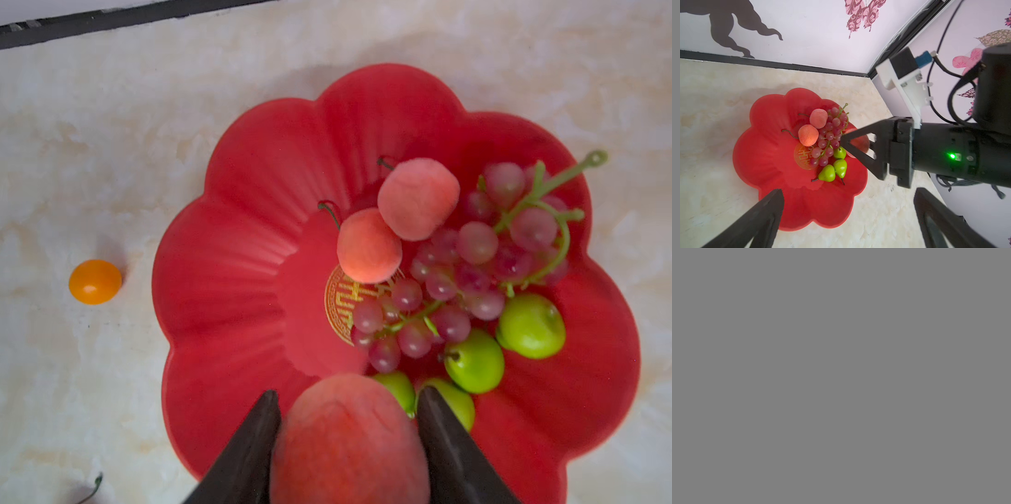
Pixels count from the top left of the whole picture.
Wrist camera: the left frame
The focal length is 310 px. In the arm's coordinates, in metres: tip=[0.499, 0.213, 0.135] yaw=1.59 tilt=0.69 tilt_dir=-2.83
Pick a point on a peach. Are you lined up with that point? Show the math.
Peach: pixel (350, 447)
Spot straight below the gripper: (345, 404)
Gap right in the picture ≈ 0.006 m
Gap up in the picture ≈ -0.003 m
Picture right, in the arm's axes = (cos(yaw), sin(yaw)) = (cos(1.59), sin(1.59)) = (-0.019, 1.000)
Picture up, in the arm's axes = (-sin(yaw), cos(yaw)) = (-1.000, -0.019)
Move = gap right × picture right + gap up × picture up = 0.006 × (-0.019, 1.000) + (-0.003) × (-1.000, -0.019) = (0.003, 0.006) m
Goal = tip + move = (0.499, 0.213) + (0.003, 0.006) = (0.502, 0.219) m
Distance to move = √(0.003² + 0.006²) = 0.007 m
Lined up (within 0.02 m)? 0.007 < 0.02, so yes
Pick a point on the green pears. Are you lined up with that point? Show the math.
Green pears: pixel (473, 361)
Spot straight below the gripper: (345, 404)
Gap right in the picture ≈ 0.049 m
Gap up in the picture ≈ -0.002 m
Picture right, in the arm's axes = (cos(yaw), sin(yaw)) = (cos(1.59), sin(1.59)) = (-0.019, 1.000)
Picture up, in the arm's axes = (-sin(yaw), cos(yaw)) = (-1.000, -0.019)
Move = gap right × picture right + gap up × picture up = 0.049 × (-0.019, 1.000) + (-0.002) × (-1.000, -0.019) = (0.001, 0.049) m
Goal = tip + move = (0.499, 0.213) + (0.001, 0.049) = (0.500, 0.262) m
Distance to move = √(0.001² + 0.049²) = 0.049 m
Lined up (within 0.02 m)? 0.049 ≥ 0.02, so no
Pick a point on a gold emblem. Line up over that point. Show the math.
Gold emblem: pixel (340, 301)
Spot straight below the gripper: (345, 404)
Gap right in the picture ≈ -0.032 m
Gap up in the picture ≈ 0.026 m
Picture right, in the arm's axes = (cos(yaw), sin(yaw)) = (cos(1.59), sin(1.59)) = (-0.019, 1.000)
Picture up, in the arm's axes = (-sin(yaw), cos(yaw)) = (-1.000, -0.019)
Move = gap right × picture right + gap up × picture up = -0.032 × (-0.019, 1.000) + 0.026 × (-1.000, -0.019) = (-0.025, -0.032) m
Goal = tip + move = (0.499, 0.213) + (-0.025, -0.032) = (0.474, 0.181) m
Distance to move = √((-0.025)² + (-0.032)²) = 0.041 m
Already lined up (within 0.02 m)? 0.041 ≥ 0.02, so no
